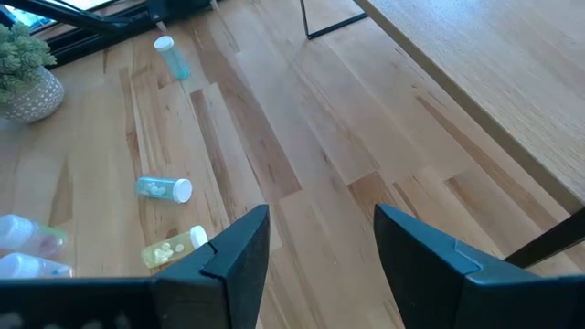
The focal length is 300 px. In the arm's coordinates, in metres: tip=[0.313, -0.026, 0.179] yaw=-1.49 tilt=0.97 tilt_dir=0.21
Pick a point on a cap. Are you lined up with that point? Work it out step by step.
Cap: pixel (181, 187)
Going straight down, the gripper lands at: (350, 304)
Gap right in the image ~ -0.177 m
Gap up in the image ~ 0.122 m
Image right, in the arm's axes = (cos(yaw), sin(yaw)) = (cos(-1.49), sin(-1.49)) = (0.081, -0.997)
Image up, in the arm's axes = (-sin(yaw), cos(yaw)) = (0.997, 0.081)
Move = gap right * image right + gap up * image up = -0.177 * (0.081, -0.997) + 0.122 * (0.997, 0.081) = (0.107, 0.186) m
Target = tip + move = (0.313, -0.026) + (0.107, 0.186) = (0.420, 0.160) m
Distance to move = sqrt(0.107**2 + 0.186**2) = 0.215 m
Lined up (within 0.02 m)? 0.215 >= 0.02, so no
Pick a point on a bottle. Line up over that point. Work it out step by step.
Bottle: pixel (171, 249)
Going straight down, the gripper lands at: (350, 304)
Gap right in the image ~ -0.181 m
Gap up in the image ~ 0.055 m
Image right, in the arm's axes = (cos(yaw), sin(yaw)) = (cos(-1.49), sin(-1.49)) = (0.081, -0.997)
Image up, in the arm's axes = (-sin(yaw), cos(yaw)) = (0.997, 0.081)
Move = gap right * image right + gap up * image up = -0.181 * (0.081, -0.997) + 0.055 * (0.997, 0.081) = (0.040, 0.185) m
Target = tip + move = (0.313, -0.026) + (0.040, 0.185) = (0.353, 0.159) m
Distance to move = sqrt(0.040**2 + 0.185**2) = 0.189 m
Lined up before moving (within 0.02 m)? 0.189 >= 0.02, so no
